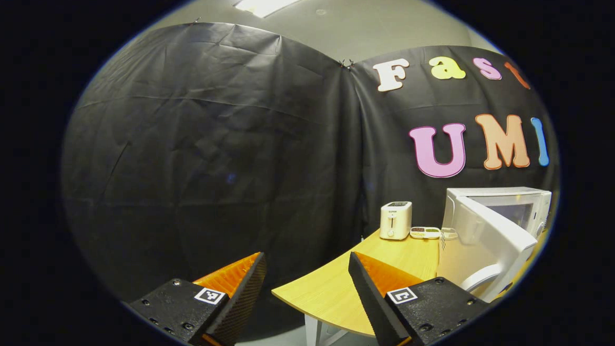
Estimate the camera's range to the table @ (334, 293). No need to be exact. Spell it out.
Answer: Two hundred seventy-seven millimetres.
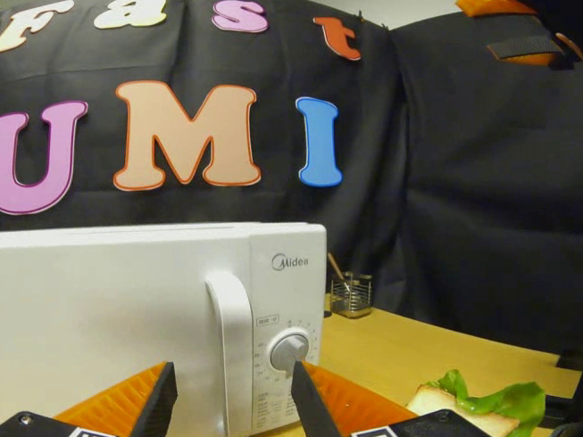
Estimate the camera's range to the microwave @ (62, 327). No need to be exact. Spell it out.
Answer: One hundred nineteen millimetres.
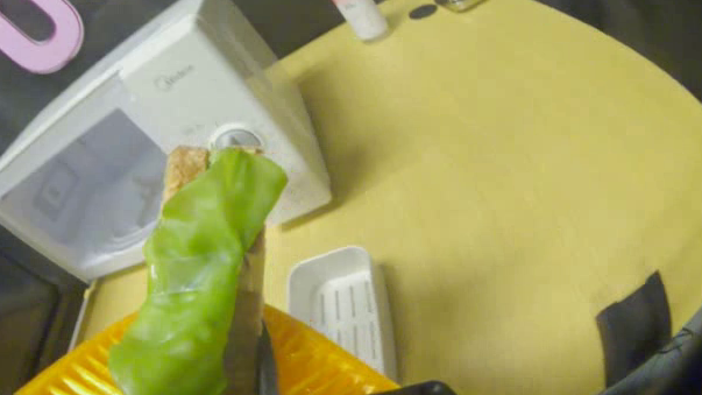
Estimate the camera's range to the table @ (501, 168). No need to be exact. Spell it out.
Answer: Three hundred forty-one millimetres.
